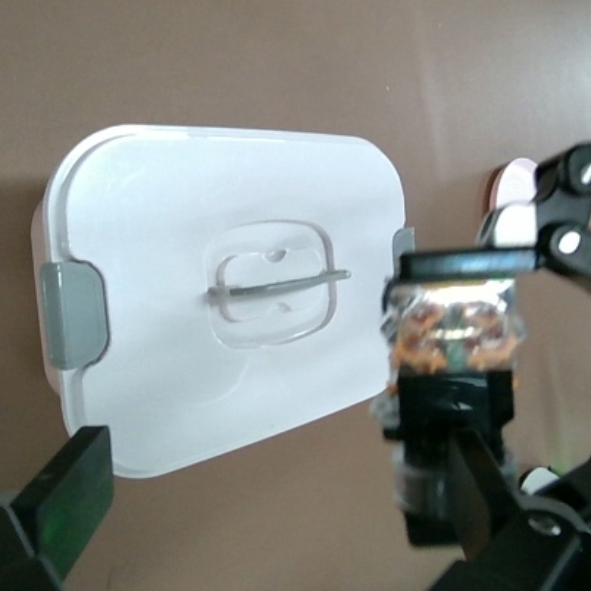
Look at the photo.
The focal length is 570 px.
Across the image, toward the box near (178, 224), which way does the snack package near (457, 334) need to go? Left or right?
left
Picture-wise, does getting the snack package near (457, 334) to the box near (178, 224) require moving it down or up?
up
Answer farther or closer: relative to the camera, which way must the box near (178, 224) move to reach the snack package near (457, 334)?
closer
